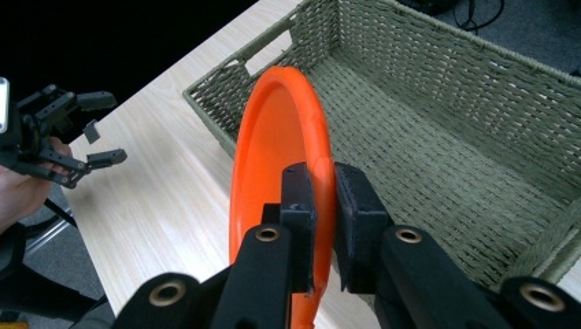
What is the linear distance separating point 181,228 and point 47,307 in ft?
1.214

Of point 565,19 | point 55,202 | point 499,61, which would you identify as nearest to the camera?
point 499,61

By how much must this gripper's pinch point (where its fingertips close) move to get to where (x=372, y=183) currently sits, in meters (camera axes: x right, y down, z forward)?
(0.095, 0.017, 0.267)

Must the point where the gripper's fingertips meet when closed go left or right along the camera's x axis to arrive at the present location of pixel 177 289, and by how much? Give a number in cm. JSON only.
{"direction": "left", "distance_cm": 3.1}

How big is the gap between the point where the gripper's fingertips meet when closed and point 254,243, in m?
0.050

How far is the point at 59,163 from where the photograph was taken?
0.345 m

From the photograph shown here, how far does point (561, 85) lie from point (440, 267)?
319 millimetres

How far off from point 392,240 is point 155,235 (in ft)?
1.391

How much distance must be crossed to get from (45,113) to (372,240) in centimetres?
43.5

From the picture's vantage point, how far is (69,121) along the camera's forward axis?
15.56 inches

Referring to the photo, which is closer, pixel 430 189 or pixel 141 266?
pixel 430 189

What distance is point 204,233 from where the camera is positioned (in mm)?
406

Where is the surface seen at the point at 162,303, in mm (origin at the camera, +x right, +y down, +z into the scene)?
(-23, 25, 53)

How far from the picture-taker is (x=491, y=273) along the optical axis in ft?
1.003

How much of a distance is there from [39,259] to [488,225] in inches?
68.47

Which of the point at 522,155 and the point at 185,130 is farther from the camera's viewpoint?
the point at 185,130

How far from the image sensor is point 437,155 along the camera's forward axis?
37.6cm

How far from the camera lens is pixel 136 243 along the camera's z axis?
0.424 meters

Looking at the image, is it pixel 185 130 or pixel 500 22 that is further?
pixel 500 22

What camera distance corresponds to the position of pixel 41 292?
21.04 inches

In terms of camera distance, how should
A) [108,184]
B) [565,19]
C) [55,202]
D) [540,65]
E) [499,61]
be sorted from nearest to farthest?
[540,65] → [499,61] → [108,184] → [565,19] → [55,202]

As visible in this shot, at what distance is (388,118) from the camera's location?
0.415 m

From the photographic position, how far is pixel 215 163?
0.454 m

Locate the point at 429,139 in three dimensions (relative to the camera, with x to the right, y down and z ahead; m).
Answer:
(0.182, -0.033, 0.388)

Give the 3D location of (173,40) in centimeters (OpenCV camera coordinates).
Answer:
(-33.2, -35.3, 84.4)

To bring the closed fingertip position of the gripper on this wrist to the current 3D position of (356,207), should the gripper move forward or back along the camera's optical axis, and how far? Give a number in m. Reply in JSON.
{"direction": "back", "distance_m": 0.038}

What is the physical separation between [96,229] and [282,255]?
493mm
